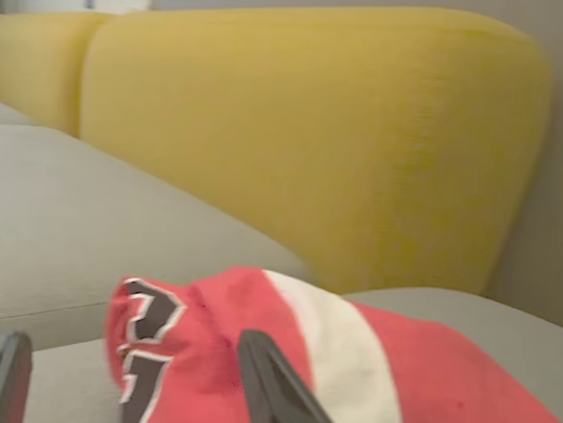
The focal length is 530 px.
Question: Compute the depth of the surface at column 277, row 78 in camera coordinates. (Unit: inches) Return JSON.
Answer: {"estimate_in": 36.1}

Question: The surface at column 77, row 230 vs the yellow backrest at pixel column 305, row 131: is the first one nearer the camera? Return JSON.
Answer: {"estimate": true}

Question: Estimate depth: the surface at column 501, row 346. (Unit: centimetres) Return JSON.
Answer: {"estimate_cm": 53.2}

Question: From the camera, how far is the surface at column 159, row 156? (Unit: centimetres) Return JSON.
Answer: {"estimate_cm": 118.6}

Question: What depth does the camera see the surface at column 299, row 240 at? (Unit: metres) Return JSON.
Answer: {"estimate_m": 0.861}

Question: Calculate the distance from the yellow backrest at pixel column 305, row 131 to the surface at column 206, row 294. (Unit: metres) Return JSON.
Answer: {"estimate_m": 0.633}

